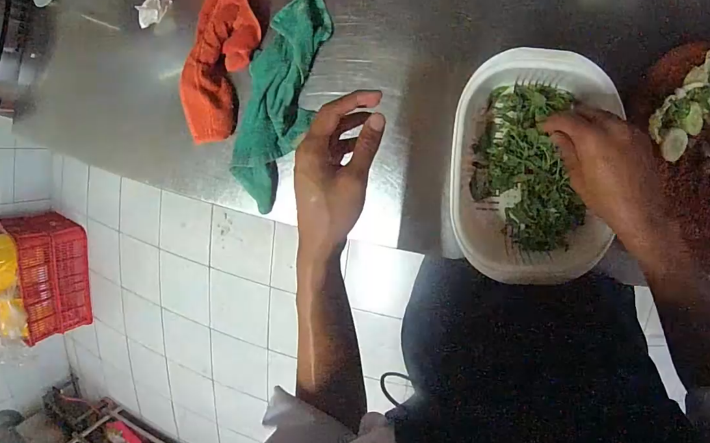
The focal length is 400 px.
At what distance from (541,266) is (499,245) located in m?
0.072

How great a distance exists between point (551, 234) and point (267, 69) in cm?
44.2

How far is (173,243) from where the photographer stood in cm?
167.3

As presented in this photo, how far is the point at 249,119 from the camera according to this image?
546mm

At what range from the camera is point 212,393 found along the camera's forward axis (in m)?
1.745

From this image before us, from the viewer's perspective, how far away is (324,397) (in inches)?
14.85

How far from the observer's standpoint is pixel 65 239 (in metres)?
1.636

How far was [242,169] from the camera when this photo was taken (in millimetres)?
571

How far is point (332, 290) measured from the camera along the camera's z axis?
372 mm

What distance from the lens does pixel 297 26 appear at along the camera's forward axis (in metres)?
0.509

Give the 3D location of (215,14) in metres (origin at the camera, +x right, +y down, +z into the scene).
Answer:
(-0.227, -0.305, 0.529)

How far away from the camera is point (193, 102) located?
55.1 cm

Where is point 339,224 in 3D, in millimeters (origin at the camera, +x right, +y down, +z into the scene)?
(-13, 3, 345)

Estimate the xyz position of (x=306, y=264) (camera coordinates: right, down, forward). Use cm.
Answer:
(-4.3, 3.8, 35.4)
